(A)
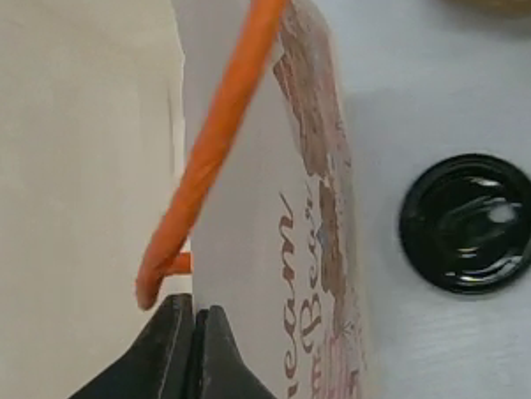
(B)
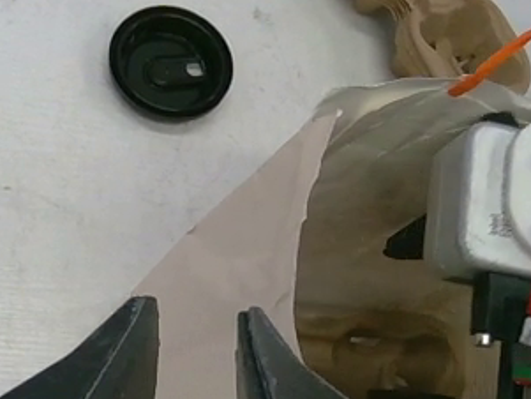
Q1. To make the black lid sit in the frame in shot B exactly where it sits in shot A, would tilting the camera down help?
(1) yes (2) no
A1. (2) no

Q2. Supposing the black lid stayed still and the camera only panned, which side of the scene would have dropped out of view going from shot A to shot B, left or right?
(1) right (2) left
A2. (2) left

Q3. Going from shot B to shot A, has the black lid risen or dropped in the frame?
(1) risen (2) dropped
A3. (2) dropped

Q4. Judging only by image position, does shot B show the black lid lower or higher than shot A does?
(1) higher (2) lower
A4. (1) higher

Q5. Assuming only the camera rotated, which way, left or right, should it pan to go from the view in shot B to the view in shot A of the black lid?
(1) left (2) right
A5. (1) left

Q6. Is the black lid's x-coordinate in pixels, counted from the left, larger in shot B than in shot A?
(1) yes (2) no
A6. (2) no

